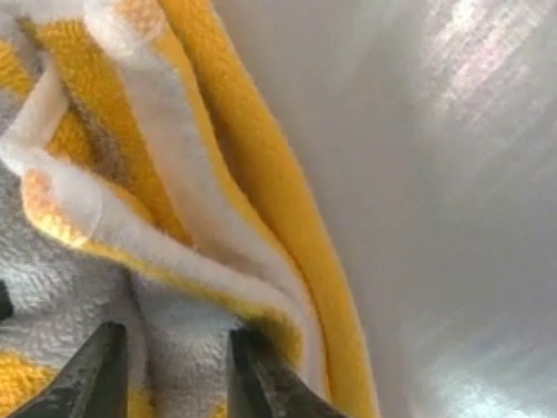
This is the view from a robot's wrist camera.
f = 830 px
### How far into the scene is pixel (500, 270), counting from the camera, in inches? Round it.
4 inches.

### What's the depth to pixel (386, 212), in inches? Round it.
5 inches.

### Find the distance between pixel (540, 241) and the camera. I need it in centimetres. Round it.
10 centimetres.

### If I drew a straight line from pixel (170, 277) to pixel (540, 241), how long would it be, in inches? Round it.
2 inches.

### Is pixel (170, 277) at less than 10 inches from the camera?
Yep.

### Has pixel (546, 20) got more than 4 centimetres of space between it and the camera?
Yep.

